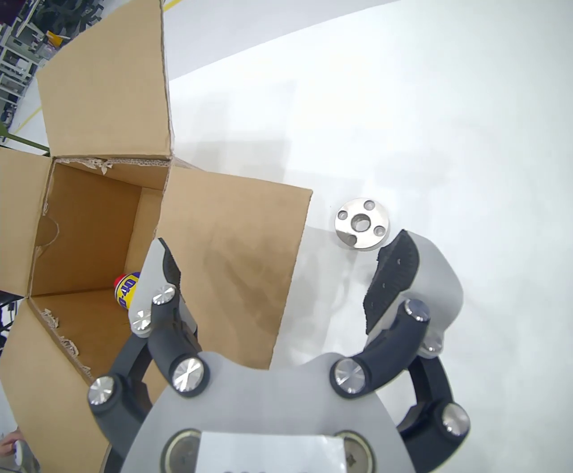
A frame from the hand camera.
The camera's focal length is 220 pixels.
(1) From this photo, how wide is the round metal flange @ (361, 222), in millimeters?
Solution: Approximately 59 mm.
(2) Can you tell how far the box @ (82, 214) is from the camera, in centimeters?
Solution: 37.5 cm, roughly.
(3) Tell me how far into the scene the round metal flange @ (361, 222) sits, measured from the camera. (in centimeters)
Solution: It's about 24.9 cm away.
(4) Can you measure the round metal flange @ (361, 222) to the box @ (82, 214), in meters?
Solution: Just about 0.463 m.
